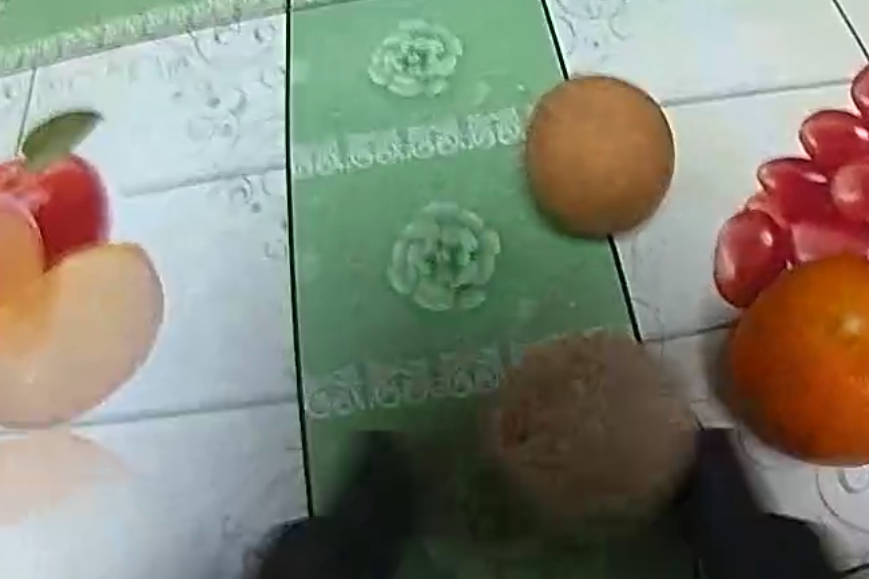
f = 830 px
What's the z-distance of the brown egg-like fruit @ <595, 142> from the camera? 13.2 centimetres
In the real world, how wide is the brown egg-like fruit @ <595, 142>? 2.5 centimetres
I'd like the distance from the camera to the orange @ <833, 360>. 10.9 centimetres
